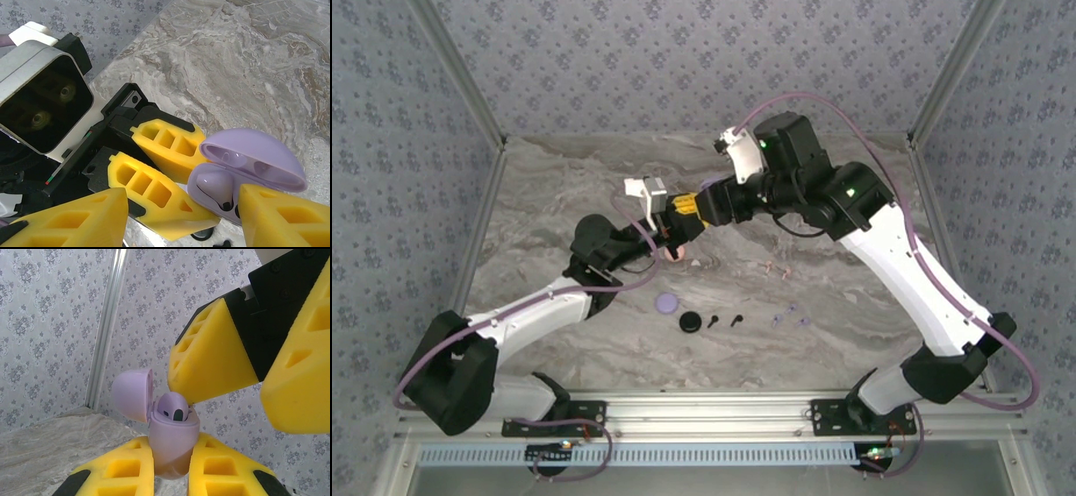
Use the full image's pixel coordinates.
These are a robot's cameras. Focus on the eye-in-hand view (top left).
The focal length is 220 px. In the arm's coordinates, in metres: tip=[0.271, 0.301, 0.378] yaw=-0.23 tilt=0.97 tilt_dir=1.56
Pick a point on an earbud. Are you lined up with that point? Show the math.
Earbud: pixel (216, 188)
Spot straight below the gripper: (188, 198)
Gap right in the picture ≈ 0.013 m
Gap up in the picture ≈ 0.003 m
Picture right, in the arm's axes = (cos(yaw), sin(yaw)) = (cos(-0.23), sin(-0.23)) = (0.974, -0.228)
Picture up, in the arm's axes = (-sin(yaw), cos(yaw)) = (0.228, 0.974)
Move = gap right · picture right + gap up · picture up = 0.013 · (0.974, -0.228) + 0.003 · (0.228, 0.974) = (0.013, 0.000) m
Target = tip + move = (0.271, 0.301) + (0.013, 0.000) = (0.284, 0.301) m
Distance to move = √(0.013² + 0.000²) = 0.013 m
Lined up (within 0.02 m)? 0.013 < 0.02, so yes
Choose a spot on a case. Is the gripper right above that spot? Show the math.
Case: pixel (255, 157)
Spot straight below the gripper: (188, 198)
Gap right in the picture ≈ 0.032 m
Gap up in the picture ≈ 0.013 m
Picture right, in the arm's axes = (cos(yaw), sin(yaw)) = (cos(-0.23), sin(-0.23)) = (0.974, -0.228)
Picture up, in the arm's axes = (-sin(yaw), cos(yaw)) = (0.228, 0.974)
Move = gap right · picture right + gap up · picture up = 0.032 · (0.974, -0.228) + 0.013 · (0.228, 0.974) = (0.034, 0.005) m
Target = tip + move = (0.271, 0.301) + (0.034, 0.005) = (0.305, 0.306) m
Distance to move = √(0.034² + 0.005²) = 0.034 m
Lined up (within 0.02 m)? 0.034 ≥ 0.02, so no
